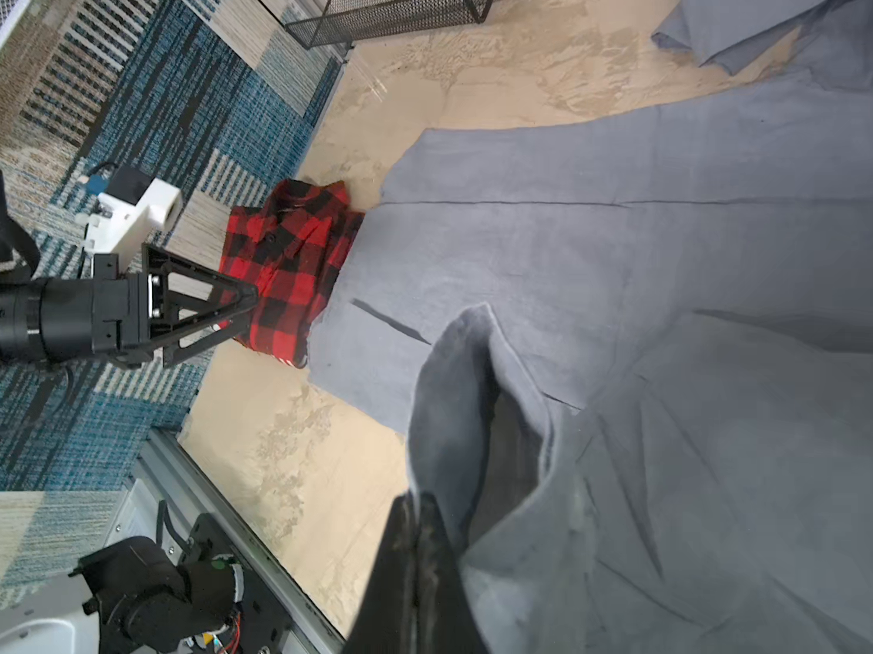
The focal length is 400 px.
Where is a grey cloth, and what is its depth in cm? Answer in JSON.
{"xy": [781, 202], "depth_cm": 29.1}
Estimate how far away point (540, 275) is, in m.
0.373
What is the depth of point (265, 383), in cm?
53.9
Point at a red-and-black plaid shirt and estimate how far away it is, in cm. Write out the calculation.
Location: (287, 244)
Opposite edges: (245, 345), (309, 184)
Size in the image = sqrt((309 - 245)^2 + (345 - 184)^2) = 173 px
Actual size ≈ 24.7 cm
Depth = focal length * actual size / size in the image = 400 * 24.7 / 173 = 57.1 cm
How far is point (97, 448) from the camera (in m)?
0.607
